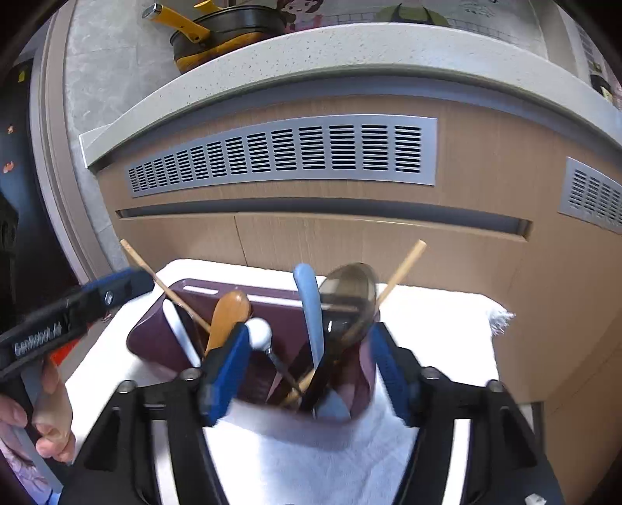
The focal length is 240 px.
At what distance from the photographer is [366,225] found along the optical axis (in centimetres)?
30.0

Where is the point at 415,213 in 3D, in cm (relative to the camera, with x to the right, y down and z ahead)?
(13.1, -6.3, 27.2)

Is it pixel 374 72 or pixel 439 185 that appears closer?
pixel 374 72

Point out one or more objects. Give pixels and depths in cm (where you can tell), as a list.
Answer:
- blue-handled utensil (311,306): 14.2 cm
- white towel (435,326): 25.6 cm
- yellow-handled pan (218,35)
- dark ladle (350,287): 14.5 cm
- speckled counter (311,46)
- maroon utensil holder (155,338): 17.2 cm

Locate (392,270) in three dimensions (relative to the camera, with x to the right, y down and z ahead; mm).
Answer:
(116, 9, 321)

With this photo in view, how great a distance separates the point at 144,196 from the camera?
414mm

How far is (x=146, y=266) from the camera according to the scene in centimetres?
18.7

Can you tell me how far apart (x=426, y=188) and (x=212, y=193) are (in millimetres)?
310

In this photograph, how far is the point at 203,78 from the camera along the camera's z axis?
0.714ft

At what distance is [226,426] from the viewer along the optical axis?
18.1 cm

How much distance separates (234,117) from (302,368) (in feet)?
1.010

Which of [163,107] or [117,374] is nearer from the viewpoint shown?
[117,374]

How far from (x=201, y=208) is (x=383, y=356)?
1.293 ft

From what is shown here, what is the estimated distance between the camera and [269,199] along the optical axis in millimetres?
335

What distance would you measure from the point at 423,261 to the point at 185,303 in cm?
28.7

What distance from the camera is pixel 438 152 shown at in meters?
0.216

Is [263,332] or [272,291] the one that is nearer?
[263,332]

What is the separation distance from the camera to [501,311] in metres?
0.276
